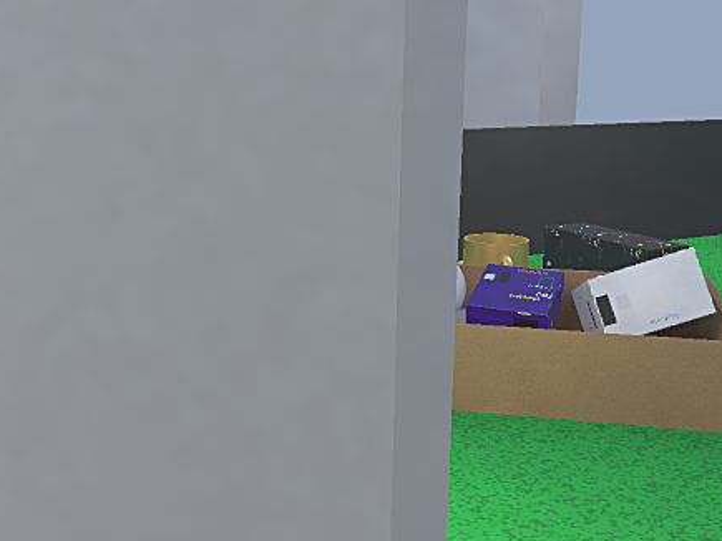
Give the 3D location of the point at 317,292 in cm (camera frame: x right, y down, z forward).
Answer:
(-1.3, 0.7, 33.8)

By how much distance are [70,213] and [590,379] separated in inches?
19.51

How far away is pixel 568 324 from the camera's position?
3.792ft

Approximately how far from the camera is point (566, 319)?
1.155 metres

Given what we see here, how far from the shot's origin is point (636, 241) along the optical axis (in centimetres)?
137.6

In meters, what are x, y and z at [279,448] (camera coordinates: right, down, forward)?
(-0.028, 0.062, 0.373)

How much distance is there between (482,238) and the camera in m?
1.286

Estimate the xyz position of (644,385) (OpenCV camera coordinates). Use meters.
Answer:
(0.232, 0.094, 0.898)

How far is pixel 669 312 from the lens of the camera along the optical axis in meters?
0.957

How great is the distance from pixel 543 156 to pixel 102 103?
1.404 m

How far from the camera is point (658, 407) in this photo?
900 mm

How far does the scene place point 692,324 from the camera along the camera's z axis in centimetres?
113.2

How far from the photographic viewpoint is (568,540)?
693mm

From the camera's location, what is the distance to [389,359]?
0.305m

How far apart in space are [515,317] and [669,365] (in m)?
0.160
